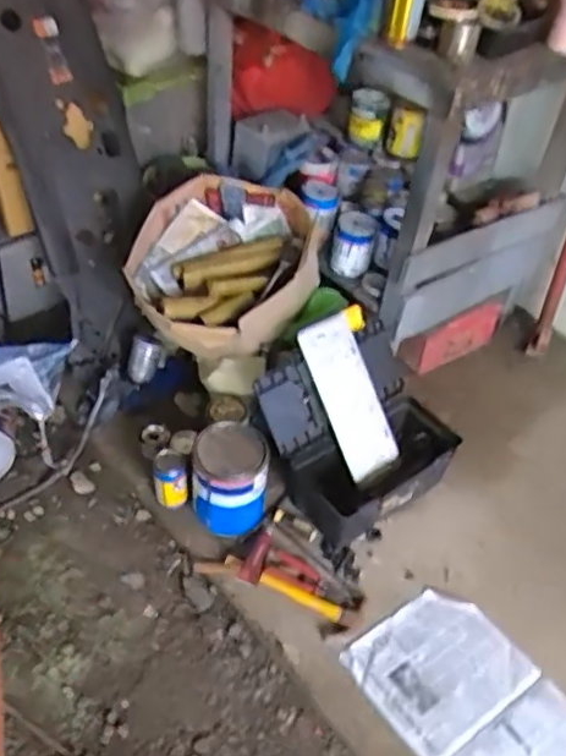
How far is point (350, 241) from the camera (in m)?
1.792
